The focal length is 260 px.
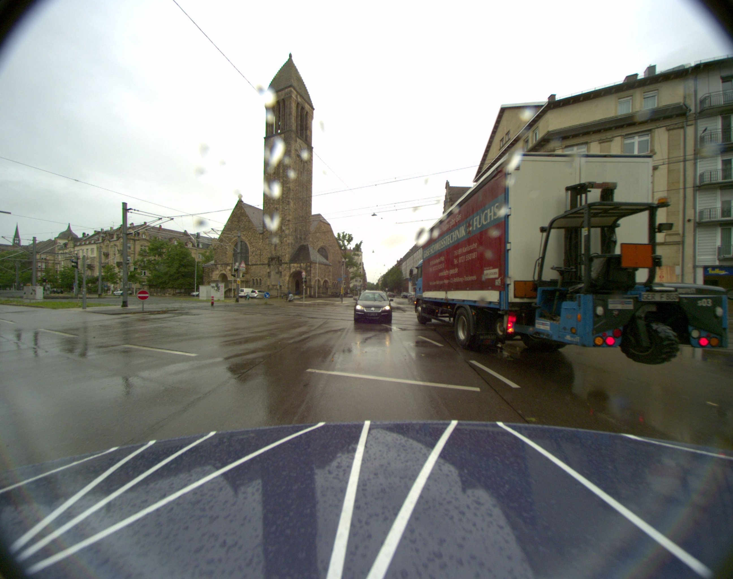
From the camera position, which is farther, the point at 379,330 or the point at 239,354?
the point at 379,330

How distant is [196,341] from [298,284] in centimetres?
4654

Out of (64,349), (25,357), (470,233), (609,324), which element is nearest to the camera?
(609,324)

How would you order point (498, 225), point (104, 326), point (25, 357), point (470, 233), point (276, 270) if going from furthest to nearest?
1. point (276, 270)
2. point (104, 326)
3. point (25, 357)
4. point (470, 233)
5. point (498, 225)

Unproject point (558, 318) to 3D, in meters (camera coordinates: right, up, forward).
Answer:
(3.02, -0.41, 4.08)

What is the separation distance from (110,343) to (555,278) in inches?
462

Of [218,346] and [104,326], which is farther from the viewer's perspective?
[104,326]

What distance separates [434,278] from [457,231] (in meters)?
2.36

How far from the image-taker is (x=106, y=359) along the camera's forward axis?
614 cm

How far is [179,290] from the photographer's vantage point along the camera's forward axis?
183 ft

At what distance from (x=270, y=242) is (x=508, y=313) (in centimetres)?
5326

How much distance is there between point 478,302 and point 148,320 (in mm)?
15198

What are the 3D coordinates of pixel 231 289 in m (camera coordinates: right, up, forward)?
(-26.51, 0.56, 50.10)

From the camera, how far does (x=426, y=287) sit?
990cm

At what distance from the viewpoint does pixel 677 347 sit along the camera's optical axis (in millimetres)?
3364

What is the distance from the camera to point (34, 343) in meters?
7.85

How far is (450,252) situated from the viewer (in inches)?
288

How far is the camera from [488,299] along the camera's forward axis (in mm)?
5028

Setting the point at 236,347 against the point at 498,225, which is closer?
the point at 498,225

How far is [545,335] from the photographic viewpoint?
394 cm

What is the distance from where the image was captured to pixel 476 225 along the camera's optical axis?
18.5 feet

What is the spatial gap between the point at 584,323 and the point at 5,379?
9.78 metres

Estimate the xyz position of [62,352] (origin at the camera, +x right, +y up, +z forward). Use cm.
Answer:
(-804, -159, 677)
